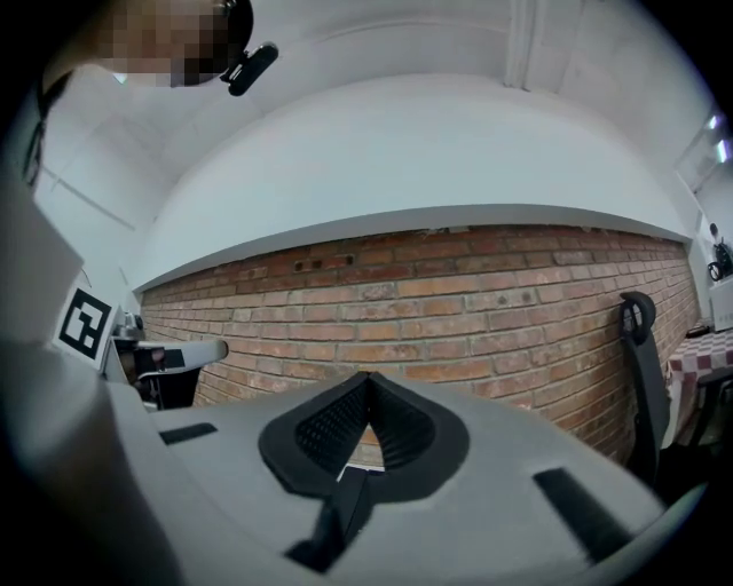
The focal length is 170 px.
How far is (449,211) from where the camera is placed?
40.3 cm

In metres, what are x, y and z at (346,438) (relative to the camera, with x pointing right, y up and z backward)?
(-0.012, -0.083, -0.078)

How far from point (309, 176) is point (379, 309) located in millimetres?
521

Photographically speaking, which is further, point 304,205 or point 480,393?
point 304,205

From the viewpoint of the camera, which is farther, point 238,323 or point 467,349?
point 238,323

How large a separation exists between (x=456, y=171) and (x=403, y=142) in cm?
23.5

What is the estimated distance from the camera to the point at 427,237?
0.519 meters

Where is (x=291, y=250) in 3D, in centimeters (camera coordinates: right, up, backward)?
(-29.5, 15.3, -63.0)

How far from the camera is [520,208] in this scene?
1.168 ft

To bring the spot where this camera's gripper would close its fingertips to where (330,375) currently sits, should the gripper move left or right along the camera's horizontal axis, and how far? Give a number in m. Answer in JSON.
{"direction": "left", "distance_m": 0.099}

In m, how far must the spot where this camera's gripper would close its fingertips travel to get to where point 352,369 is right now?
0.386

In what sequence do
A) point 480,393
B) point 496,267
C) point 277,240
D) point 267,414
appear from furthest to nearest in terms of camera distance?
1. point 277,240
2. point 496,267
3. point 480,393
4. point 267,414

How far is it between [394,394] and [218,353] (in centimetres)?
20.3

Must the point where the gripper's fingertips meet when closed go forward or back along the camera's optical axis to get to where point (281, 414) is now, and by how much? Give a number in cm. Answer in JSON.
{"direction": "back", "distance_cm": 5.0}

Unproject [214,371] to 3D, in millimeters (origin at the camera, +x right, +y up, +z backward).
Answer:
(-651, -349, -553)

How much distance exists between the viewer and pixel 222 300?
2.143 ft

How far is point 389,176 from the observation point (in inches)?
17.78

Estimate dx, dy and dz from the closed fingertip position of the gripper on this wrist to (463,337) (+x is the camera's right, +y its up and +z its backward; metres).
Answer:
(0.259, -0.073, -0.308)

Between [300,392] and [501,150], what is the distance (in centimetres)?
79.0

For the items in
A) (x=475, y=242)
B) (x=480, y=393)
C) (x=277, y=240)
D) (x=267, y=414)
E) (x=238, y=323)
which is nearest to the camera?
(x=267, y=414)

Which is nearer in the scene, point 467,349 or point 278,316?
point 467,349

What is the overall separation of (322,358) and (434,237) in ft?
1.656

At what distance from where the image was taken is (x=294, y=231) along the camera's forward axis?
48.2 centimetres

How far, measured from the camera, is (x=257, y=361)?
523 millimetres

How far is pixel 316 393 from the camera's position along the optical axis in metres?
0.079

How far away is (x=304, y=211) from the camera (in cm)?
48.4

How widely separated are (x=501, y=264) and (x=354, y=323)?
0.473 meters
